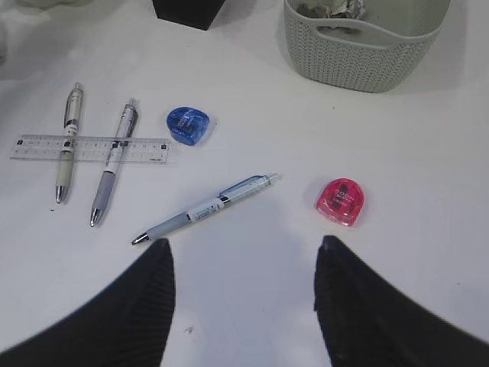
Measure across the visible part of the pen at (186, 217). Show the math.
Physical span: about 14.9 cm
Opposite edges: (133, 245), (275, 173)
Apparent span = sqrt((275 - 133)^2 + (245 - 173)^2) = 159 px
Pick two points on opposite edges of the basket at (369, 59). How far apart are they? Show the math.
Physical span: about 13.3 cm
Opposite edges: (288, 46), (429, 46)
Apparent span = 429 - 288 = 141 px
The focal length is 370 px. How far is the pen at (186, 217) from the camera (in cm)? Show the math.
Distance = focal length * physical span / apparent span = 370 * 14.9 / 159 = 34.7 cm
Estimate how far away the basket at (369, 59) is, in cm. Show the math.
Distance = focal length * physical span / apparent span = 370 * 13.3 / 141 = 34.9 cm
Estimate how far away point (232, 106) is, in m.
0.414
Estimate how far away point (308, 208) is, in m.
0.352
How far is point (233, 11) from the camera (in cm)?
48.6
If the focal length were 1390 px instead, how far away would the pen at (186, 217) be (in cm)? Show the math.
Distance = focal length * physical span / apparent span = 1390 * 14.9 / 159 = 130.3 cm
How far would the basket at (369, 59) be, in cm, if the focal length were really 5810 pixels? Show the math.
Distance = focal length * physical span / apparent span = 5810 * 13.3 / 141 = 548.0 cm
